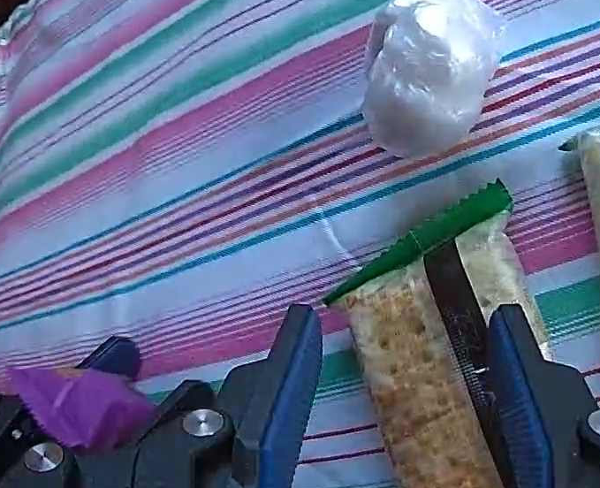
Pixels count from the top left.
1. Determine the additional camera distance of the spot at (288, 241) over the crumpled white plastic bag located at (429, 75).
How much farther the spot at (288, 241) is than the crumpled white plastic bag located at (429, 75) from the camera: 6.0 cm.
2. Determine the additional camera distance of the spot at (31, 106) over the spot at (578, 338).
How much farther the spot at (31, 106) is than the spot at (578, 338) from the camera: 20.0 cm.
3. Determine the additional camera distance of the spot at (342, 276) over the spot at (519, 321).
How much farther the spot at (342, 276) is than the spot at (519, 321) from the camera: 7.1 cm.
